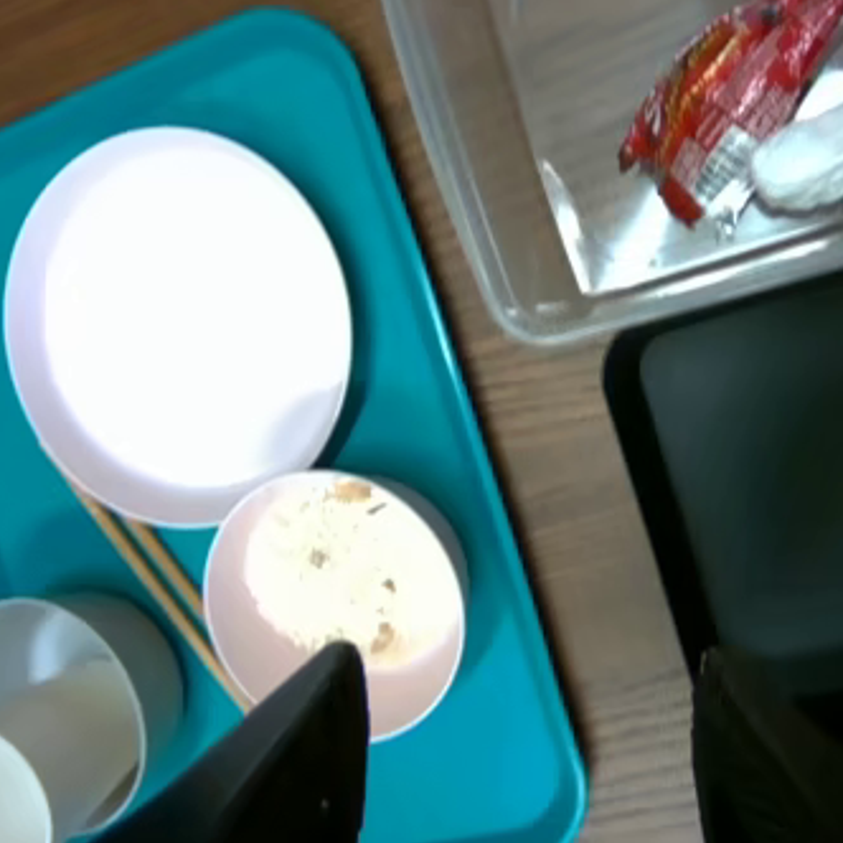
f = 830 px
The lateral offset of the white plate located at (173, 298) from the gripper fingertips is seventeen centimetres left.
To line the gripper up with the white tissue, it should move eleven centimetres right and two centimetres up.
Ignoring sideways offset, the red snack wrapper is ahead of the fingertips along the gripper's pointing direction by twenty-five centimetres.
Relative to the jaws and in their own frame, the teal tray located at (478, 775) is two centimetres left, twenty-six centimetres down and twenty-one centimetres forward.
